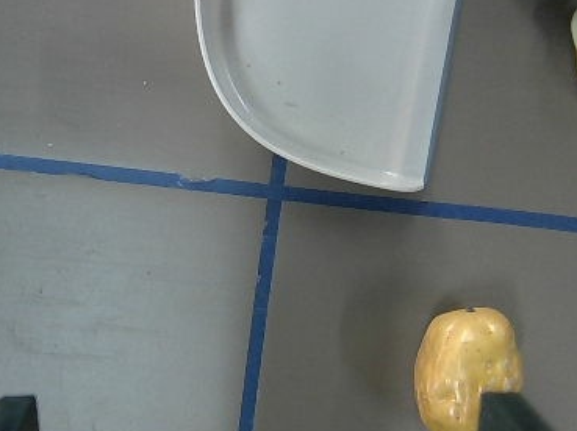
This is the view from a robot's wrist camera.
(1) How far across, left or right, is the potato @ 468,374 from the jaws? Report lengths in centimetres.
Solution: 14.0 right
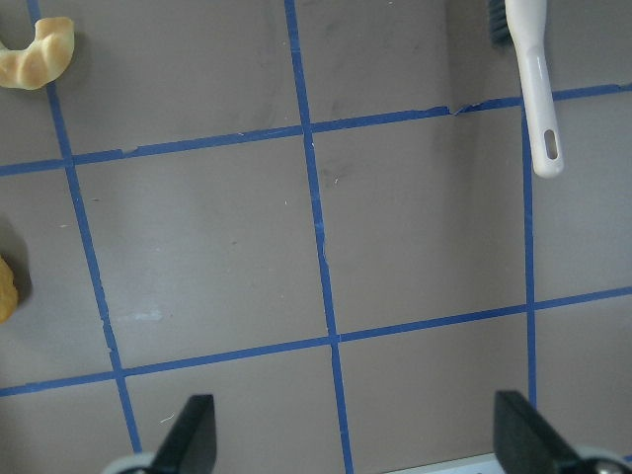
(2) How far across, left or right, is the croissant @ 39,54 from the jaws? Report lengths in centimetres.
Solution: 26.9 left
